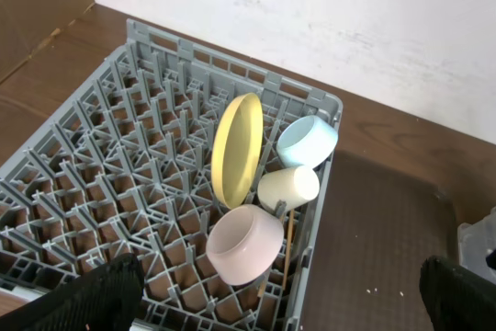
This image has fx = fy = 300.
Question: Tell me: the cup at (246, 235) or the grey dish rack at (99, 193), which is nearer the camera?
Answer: cup

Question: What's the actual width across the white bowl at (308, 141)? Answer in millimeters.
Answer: 103

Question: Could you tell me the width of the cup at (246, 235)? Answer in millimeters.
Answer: 105

